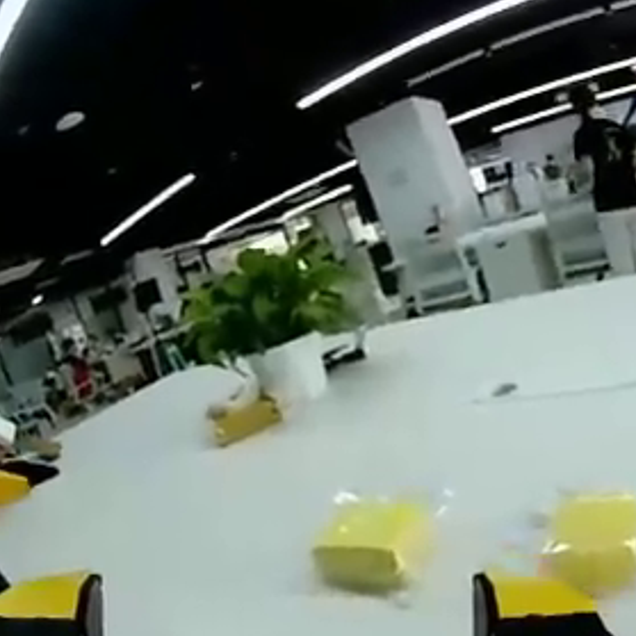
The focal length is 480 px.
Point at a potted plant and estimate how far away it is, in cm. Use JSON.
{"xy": [265, 313], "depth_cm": 85.6}
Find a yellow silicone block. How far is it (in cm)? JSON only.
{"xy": [377, 545], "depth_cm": 36.9}
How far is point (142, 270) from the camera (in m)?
5.894
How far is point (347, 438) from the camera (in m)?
0.711
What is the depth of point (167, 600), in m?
0.455
